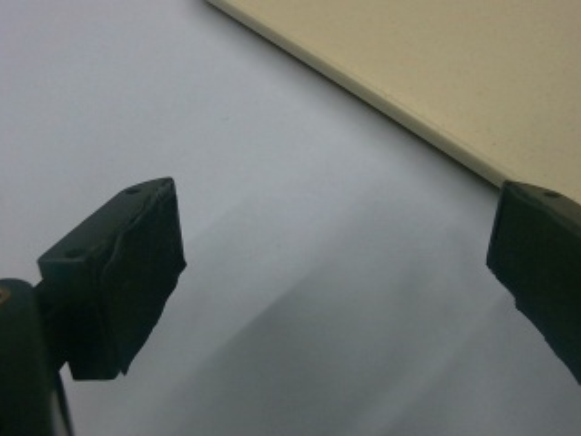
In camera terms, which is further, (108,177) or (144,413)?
(108,177)

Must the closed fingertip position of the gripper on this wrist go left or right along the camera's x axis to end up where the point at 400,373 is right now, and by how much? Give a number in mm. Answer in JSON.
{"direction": "right", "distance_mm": 21}

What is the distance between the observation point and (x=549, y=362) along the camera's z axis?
0.101 m

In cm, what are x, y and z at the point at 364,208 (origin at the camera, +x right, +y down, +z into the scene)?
(2.6, -0.3, 13.6)

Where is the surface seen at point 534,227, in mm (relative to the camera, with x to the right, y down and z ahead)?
(52, 2, 81)

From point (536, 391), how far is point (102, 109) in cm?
20.0

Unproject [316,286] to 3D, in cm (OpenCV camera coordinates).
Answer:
(0.9, 2.2, 12.5)

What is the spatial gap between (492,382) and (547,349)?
18mm

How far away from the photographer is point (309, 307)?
0.122m

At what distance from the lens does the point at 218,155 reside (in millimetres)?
160

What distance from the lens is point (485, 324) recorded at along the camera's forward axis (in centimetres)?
11.0

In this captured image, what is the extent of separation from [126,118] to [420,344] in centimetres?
15.4

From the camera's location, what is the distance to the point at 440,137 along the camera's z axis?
5.21 inches

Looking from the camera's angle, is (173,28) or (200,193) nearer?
(200,193)

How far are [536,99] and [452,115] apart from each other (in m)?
0.031

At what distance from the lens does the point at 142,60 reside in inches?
7.89

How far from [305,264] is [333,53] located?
9.8cm

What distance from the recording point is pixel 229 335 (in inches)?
4.83

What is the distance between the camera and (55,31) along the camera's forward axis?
0.753 feet

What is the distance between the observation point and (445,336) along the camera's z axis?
4.33 inches

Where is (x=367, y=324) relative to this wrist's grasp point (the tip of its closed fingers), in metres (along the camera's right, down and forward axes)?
(0.013, 0.036, 0.009)

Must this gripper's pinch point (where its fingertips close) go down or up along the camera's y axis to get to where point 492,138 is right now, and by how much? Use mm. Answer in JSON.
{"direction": "up", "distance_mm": 23}

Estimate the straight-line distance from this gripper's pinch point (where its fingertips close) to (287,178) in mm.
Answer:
43

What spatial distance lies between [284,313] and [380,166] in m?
0.063

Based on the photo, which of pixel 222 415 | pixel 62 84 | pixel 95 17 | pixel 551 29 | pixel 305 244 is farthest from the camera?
pixel 95 17

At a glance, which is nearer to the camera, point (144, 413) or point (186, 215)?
point (144, 413)

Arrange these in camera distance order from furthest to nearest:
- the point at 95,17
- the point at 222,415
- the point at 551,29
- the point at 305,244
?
the point at 95,17 → the point at 551,29 → the point at 305,244 → the point at 222,415
